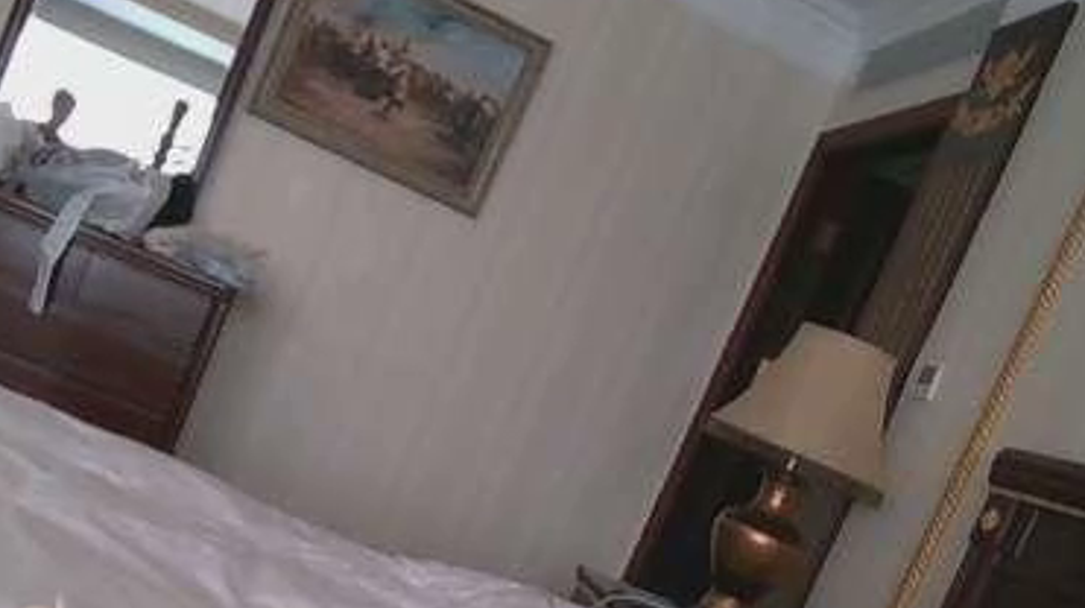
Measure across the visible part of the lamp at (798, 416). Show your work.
Physical span ≈ 58.2 cm
Endpoints: (785, 576), (806, 325)
Span in pixels = √((806 − 785)² + (576 − 325)²) = 252 px
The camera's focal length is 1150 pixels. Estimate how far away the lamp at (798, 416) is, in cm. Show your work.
Depth = focal length × physical span / span in pixels = 1150 × 58.2 / 252 = 265.6 cm
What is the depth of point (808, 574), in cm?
284.2
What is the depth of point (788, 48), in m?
3.836
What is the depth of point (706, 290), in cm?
393.4
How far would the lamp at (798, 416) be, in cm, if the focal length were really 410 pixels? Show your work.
Depth = focal length × physical span / span in pixels = 410 × 58.2 / 252 = 94.7 cm
